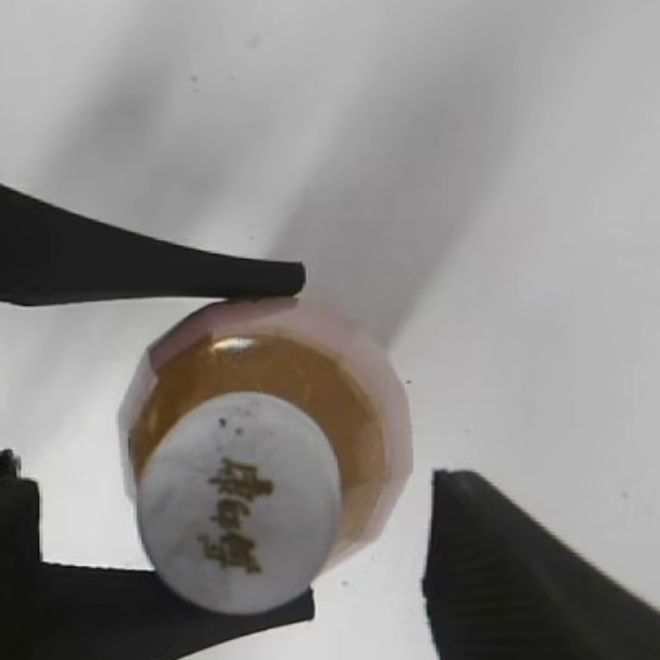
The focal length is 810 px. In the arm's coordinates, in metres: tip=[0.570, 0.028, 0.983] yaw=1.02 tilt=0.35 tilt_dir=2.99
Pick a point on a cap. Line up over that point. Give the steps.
Cap: pixel (241, 507)
Spot straight below the gripper: (237, 534)
Offset right in the image ≈ 0.001 m
Offset up in the image ≈ 0.006 m
Image right, in the arm's axes = (cos(yaw), sin(yaw)) = (cos(1.02), sin(1.02)) = (0.523, 0.852)
Image up, in the arm's axes = (-sin(yaw), cos(yaw)) = (-0.852, 0.523)
Move = offset right × image right + offset up × image up = 0.001 × (0.523, 0.852) + 0.006 × (-0.852, 0.523) = (-0.005, 0.004) m
Target = tip + move = (0.570, 0.028) + (-0.005, 0.004) = (0.565, 0.032) m
Length of the move = √((-0.005)² + 0.004²) = 0.006 m
Already lined up (within 0.02 m)? 0.006 < 0.02, so yes
